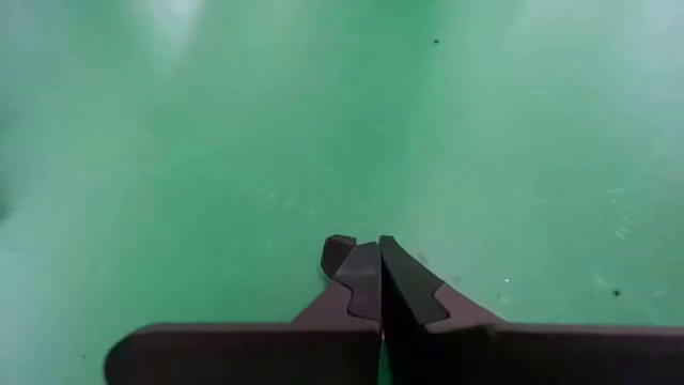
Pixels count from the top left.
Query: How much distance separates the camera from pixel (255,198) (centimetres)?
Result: 12
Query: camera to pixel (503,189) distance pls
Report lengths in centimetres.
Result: 13
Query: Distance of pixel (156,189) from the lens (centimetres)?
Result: 12
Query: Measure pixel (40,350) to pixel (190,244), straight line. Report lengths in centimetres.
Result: 5
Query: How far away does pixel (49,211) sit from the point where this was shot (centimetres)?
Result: 12
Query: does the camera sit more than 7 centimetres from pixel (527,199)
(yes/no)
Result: yes
